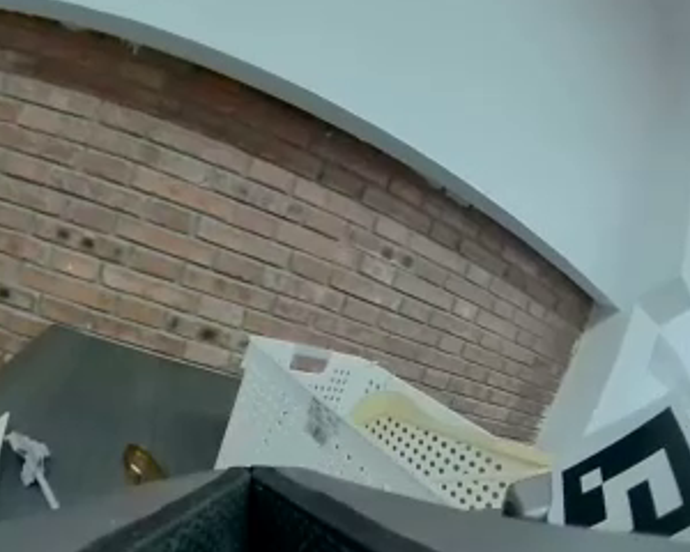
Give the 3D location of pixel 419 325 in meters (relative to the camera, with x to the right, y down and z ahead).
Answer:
(0.228, 0.147, 1.071)

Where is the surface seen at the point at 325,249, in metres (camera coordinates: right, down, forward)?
(-0.048, -0.068, 0.896)

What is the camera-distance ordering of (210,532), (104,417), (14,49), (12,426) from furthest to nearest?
(14,49), (104,417), (12,426), (210,532)

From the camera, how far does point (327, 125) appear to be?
0.85 metres

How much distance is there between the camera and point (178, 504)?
6.8 cm

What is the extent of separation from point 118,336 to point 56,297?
176 millimetres

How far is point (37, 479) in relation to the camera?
23.0 cm

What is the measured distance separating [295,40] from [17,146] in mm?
659

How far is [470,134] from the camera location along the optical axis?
0.88m

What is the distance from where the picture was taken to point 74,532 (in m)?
0.05

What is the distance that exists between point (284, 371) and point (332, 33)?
28.05 inches

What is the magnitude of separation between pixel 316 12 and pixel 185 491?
86.3cm

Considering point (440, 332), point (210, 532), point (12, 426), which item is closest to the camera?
point (210, 532)

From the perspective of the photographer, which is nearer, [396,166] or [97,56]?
[97,56]

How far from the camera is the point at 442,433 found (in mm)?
473

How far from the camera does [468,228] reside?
3.614 ft

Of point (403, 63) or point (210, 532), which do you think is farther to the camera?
point (403, 63)

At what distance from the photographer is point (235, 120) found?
0.75 m

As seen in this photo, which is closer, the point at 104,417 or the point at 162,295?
the point at 104,417

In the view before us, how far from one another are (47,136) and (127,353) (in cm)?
53.6

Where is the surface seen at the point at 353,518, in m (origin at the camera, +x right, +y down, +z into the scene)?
(0.004, 0.055, 0.071)

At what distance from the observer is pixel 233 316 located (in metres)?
0.81

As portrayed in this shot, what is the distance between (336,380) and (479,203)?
68.3 cm
